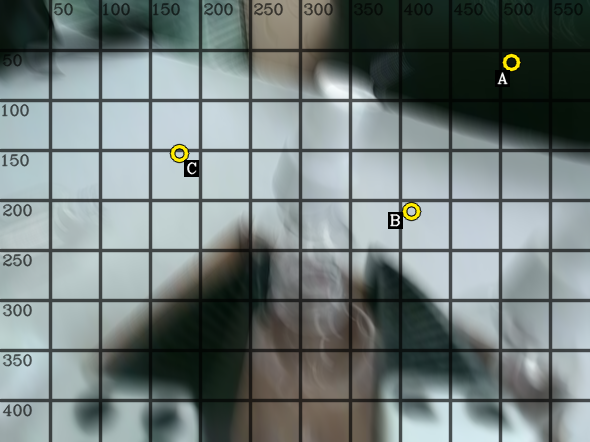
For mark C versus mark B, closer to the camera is mark B.
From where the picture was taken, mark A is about 431 millimeters away.
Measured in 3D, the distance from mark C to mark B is 212 millimeters.
